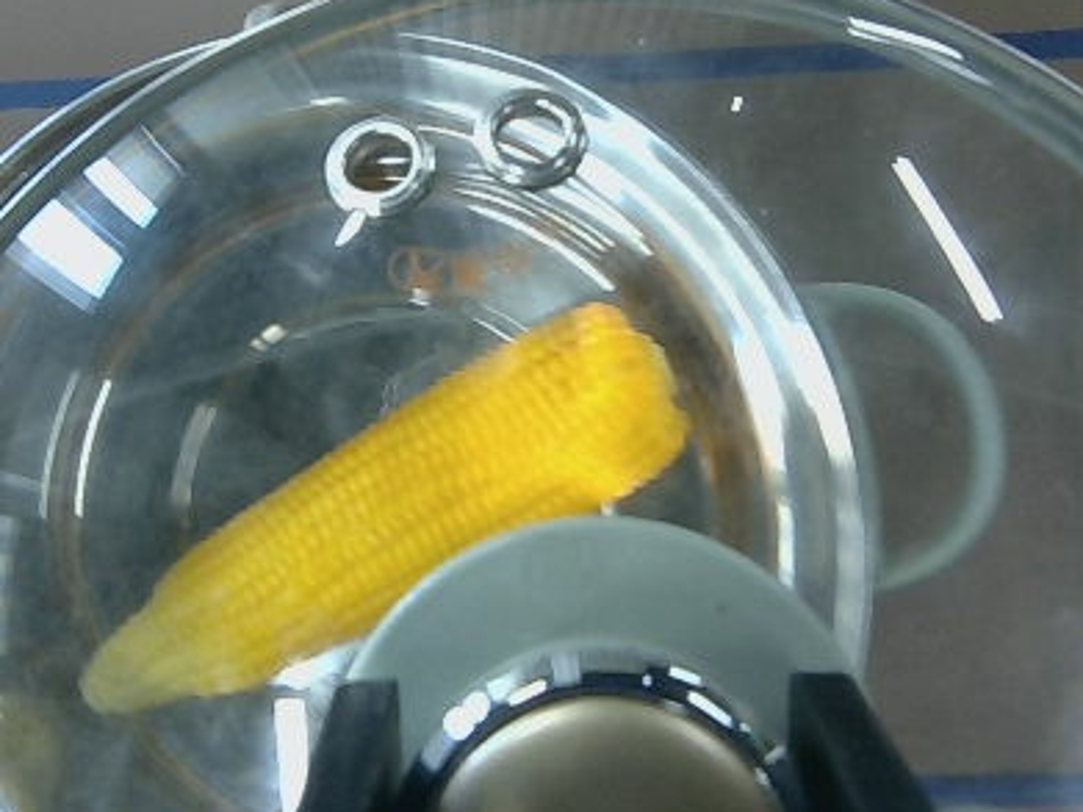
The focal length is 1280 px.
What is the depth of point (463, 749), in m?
0.137
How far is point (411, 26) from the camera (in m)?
0.217
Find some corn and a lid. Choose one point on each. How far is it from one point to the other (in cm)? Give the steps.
Corn: pixel (245, 599), depth: about 23.9 cm
Lid: pixel (508, 137), depth: about 22.7 cm
Difference in the image plane: about 9.8 cm
Depth difference = 23.9 - 22.7 = 1.2 cm
Total distance = sqrt(difference in the image plane^2 + depth difference^2) = sqrt(9.8^2 + 1.2^2) = 9.9 cm
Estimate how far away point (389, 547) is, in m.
0.247
